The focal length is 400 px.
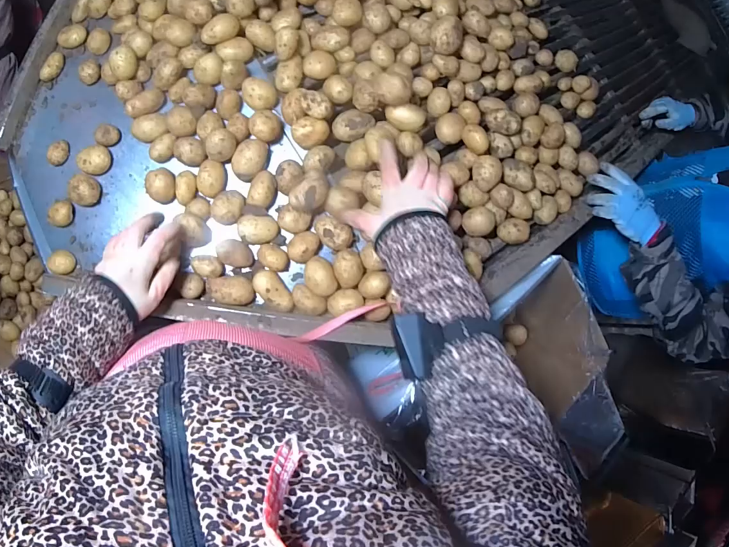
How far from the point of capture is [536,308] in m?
0.776

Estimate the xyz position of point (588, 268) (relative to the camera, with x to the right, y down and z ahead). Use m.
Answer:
(0.483, -0.006, 0.758)

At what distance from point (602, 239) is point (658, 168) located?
7.64 inches

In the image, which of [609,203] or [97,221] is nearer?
[97,221]

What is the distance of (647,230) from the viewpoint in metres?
0.512

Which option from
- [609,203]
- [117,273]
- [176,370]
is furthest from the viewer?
[609,203]

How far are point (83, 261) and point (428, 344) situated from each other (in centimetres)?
48.2

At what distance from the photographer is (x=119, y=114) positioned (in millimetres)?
472

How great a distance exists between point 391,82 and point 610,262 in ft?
1.899

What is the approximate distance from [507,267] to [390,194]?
214mm

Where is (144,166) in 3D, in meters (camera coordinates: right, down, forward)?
(-0.314, -0.149, 0.490)

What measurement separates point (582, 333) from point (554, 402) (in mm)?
148

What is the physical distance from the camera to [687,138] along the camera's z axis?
636 mm

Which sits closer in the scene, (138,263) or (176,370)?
(176,370)

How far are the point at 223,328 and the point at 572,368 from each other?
0.606 metres

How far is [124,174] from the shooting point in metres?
0.483

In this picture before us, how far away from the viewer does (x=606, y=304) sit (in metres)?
0.749

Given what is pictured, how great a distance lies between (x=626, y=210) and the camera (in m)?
0.511

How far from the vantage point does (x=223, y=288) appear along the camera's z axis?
48.3cm

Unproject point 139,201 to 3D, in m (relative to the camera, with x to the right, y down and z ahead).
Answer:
(-0.319, -0.098, 0.491)

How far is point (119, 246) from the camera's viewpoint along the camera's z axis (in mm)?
388

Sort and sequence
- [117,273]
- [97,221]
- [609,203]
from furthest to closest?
1. [609,203]
2. [97,221]
3. [117,273]

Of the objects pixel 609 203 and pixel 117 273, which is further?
pixel 609 203
